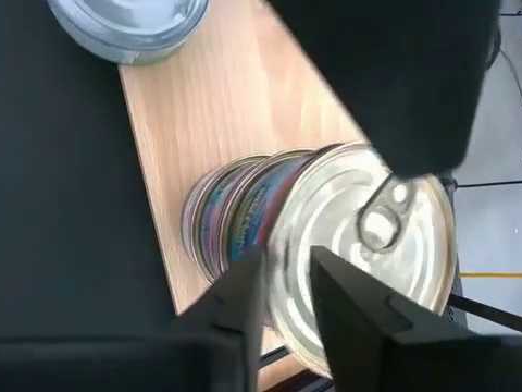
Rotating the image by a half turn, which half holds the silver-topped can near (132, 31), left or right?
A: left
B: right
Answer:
B: right
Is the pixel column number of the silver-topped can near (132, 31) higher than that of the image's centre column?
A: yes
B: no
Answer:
B: no
